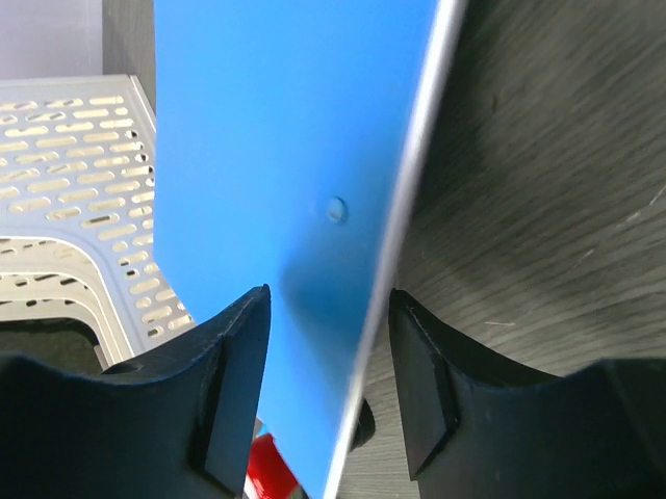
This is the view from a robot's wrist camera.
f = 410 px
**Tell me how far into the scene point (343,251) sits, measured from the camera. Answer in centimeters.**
Roughly 12.6 cm.

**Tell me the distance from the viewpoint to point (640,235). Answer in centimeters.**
Close to 11.0 cm.

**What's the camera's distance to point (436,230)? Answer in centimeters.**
16.2 cm or so.

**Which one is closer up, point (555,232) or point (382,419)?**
I'd say point (555,232).

